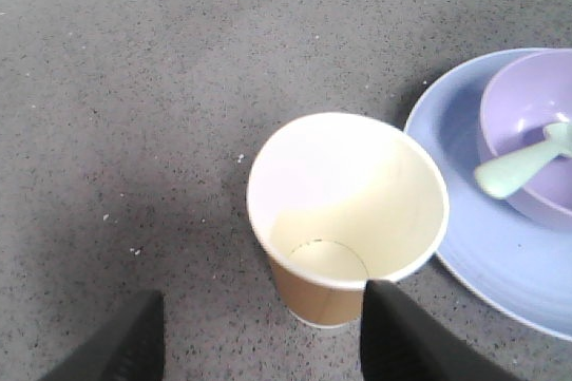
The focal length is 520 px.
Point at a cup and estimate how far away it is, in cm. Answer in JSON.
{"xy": [348, 196], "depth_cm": 28.9}
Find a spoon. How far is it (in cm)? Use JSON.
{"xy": [506, 173], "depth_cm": 28.9}
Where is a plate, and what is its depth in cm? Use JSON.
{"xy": [542, 275], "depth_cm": 32.4}
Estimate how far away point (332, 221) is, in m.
0.315
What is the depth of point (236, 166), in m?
0.391
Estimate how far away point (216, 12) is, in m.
0.469
